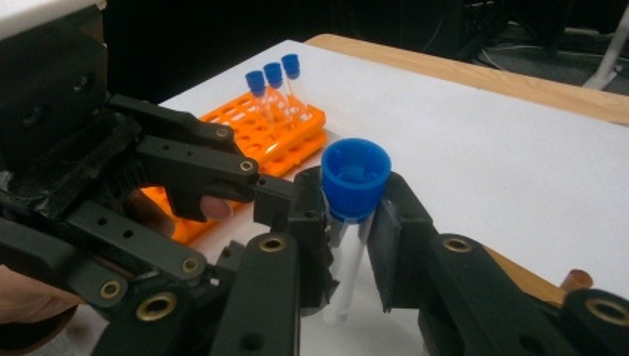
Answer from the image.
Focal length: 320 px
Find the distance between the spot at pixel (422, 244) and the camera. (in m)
0.072 meters
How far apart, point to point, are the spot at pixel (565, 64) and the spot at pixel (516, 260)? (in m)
1.801 meters
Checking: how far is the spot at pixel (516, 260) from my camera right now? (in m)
0.241 meters
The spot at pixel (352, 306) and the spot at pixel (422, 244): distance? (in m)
0.184 meters
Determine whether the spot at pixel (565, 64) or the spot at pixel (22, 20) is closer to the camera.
the spot at pixel (22, 20)
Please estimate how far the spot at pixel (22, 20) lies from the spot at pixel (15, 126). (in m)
0.033 meters
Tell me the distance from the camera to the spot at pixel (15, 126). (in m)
0.103 meters
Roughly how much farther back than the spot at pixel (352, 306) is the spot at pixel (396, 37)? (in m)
1.319 meters
